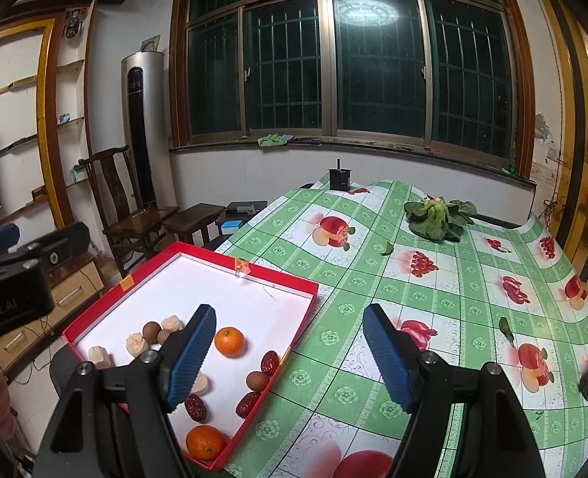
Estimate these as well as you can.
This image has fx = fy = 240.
Between the point at (412, 156) and the point at (200, 76), the object deeper in the scene is the point at (200, 76).
The camera depth at the point at (130, 148) is 4.6 ft.
The distance between the lens and the point at (162, 127) is 5.0 ft.
The point at (285, 452) lies at a distance from the point at (412, 156) of about 4.6 ft.
In this image, the depth of the point at (357, 445) is roughly 0.5 ft.
Looking at the point at (285, 452) and the point at (348, 161), what sits nearer the lens is the point at (285, 452).
The segment joining the point at (130, 148) and the point at (357, 445) has a length of 6.5 ft.
